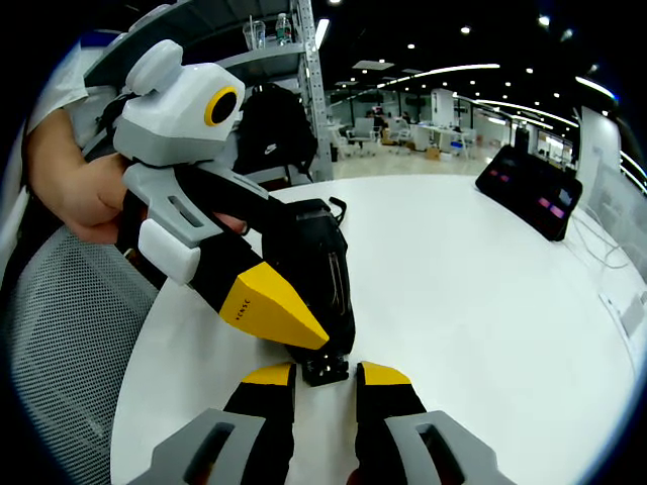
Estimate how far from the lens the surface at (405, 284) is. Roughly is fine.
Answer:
7 inches
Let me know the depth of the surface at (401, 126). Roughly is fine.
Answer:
158 inches
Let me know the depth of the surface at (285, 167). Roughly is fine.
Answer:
36 inches
